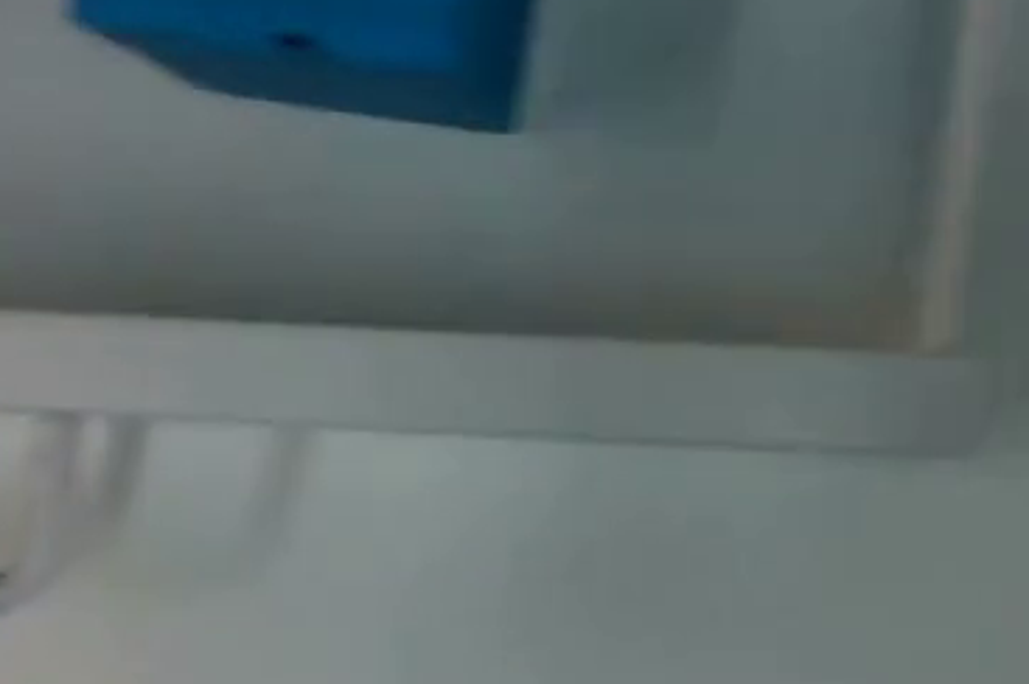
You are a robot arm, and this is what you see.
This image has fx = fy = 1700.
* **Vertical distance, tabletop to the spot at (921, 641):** 0.0 cm
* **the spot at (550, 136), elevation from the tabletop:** 0.0 cm
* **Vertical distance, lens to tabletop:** 27.0 cm
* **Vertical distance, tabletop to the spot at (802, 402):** 6.3 cm
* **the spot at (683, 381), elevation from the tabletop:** 6.3 cm
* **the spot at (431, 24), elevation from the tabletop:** 6.1 cm
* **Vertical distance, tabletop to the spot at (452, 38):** 6.0 cm
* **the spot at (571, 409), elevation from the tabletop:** 6.1 cm
